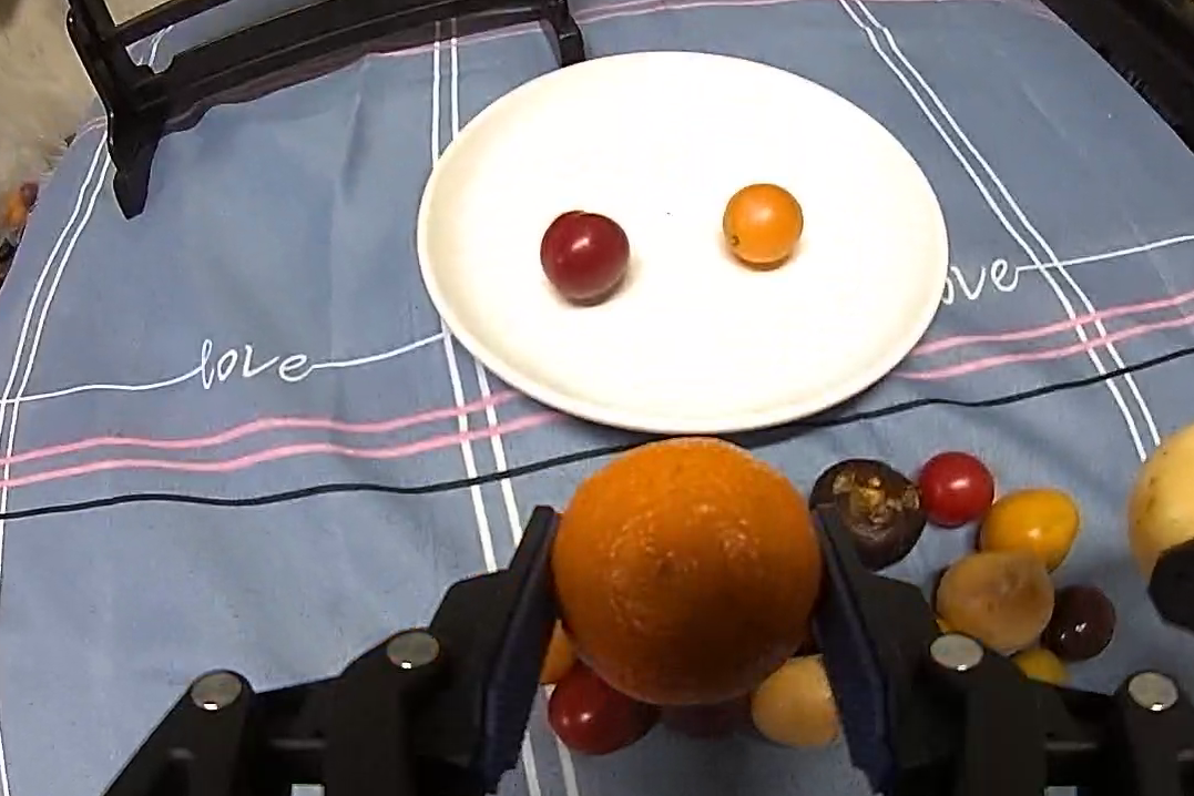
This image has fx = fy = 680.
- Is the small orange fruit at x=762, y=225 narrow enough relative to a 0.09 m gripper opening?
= Yep
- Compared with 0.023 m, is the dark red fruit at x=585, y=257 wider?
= Yep
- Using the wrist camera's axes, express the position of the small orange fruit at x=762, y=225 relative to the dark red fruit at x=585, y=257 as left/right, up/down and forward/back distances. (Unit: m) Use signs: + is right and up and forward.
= [+0.078, +0.018, +0.021]
